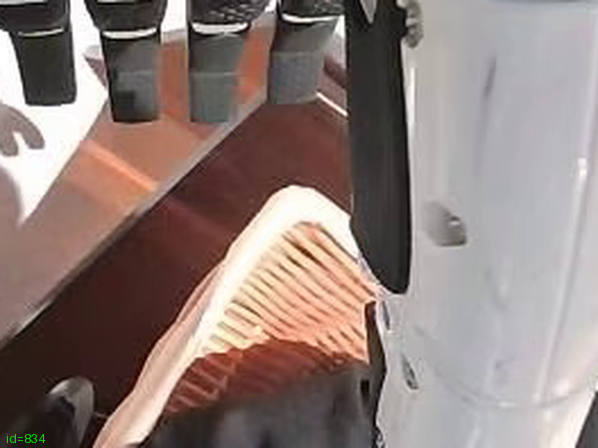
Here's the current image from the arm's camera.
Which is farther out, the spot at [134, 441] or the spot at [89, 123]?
The spot at [89, 123]

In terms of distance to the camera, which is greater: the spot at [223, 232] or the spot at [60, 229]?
The spot at [60, 229]

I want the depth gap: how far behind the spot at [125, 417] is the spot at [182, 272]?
~0.129 meters

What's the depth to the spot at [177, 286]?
~0.360 meters

